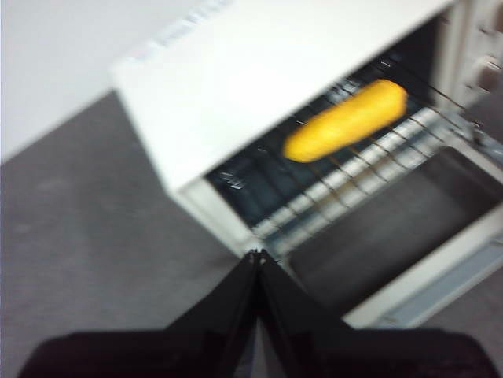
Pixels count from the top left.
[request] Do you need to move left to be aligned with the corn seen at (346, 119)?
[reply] No
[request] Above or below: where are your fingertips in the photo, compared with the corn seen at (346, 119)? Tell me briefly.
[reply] In the photo, the fingertips are below the corn seen at (346, 119).
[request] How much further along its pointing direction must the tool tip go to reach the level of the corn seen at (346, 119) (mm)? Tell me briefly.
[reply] 222mm forward.
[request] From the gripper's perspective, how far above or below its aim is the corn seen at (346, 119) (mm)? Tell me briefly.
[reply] 17mm up in the tool frame.
